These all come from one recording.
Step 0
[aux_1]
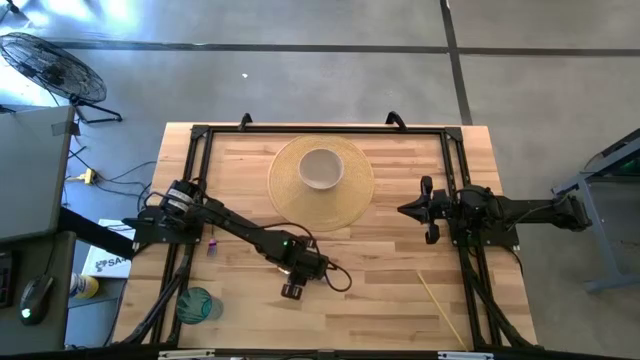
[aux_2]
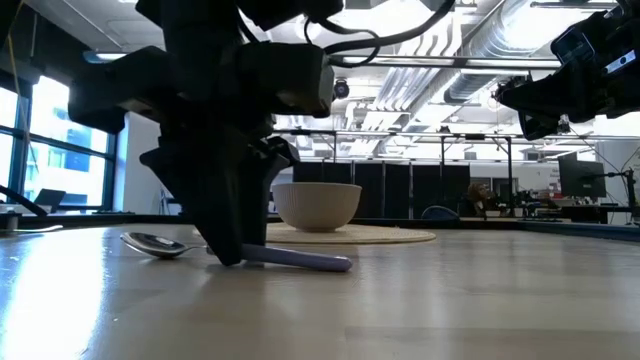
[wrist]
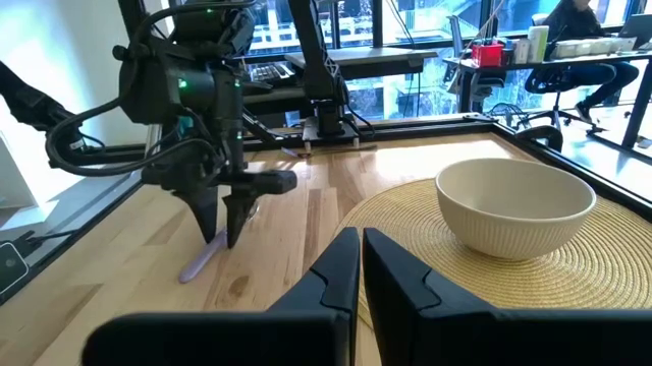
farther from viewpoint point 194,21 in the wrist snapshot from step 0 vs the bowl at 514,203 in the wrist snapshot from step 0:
the bowl at 514,203 in the wrist snapshot from step 0
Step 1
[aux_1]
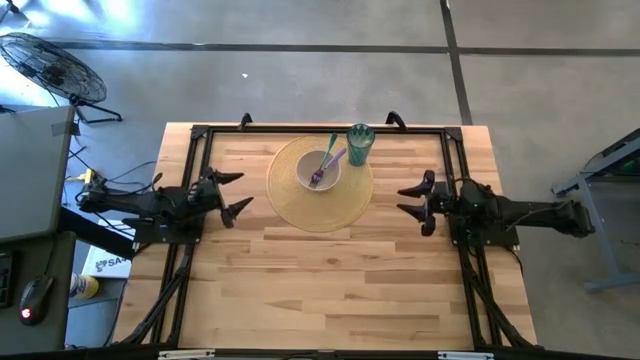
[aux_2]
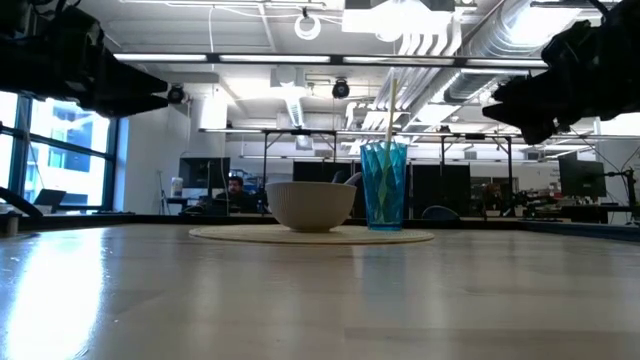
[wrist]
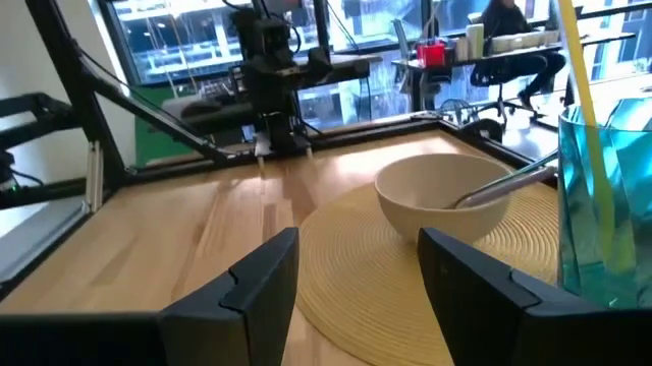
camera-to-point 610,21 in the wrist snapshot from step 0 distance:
315 centimetres
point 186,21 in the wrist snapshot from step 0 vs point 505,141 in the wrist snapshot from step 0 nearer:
point 186,21 in the wrist snapshot from step 0
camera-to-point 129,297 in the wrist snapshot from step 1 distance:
37 centimetres
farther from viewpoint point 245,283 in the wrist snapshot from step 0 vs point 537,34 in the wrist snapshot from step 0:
point 537,34 in the wrist snapshot from step 0
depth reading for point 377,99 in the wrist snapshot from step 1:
344 centimetres
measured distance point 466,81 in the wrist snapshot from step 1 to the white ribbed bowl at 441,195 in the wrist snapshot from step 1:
356 centimetres
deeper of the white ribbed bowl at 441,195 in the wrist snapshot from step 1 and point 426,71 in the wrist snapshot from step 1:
point 426,71 in the wrist snapshot from step 1
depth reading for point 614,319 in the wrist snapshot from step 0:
3 centimetres
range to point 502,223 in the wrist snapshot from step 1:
40 centimetres
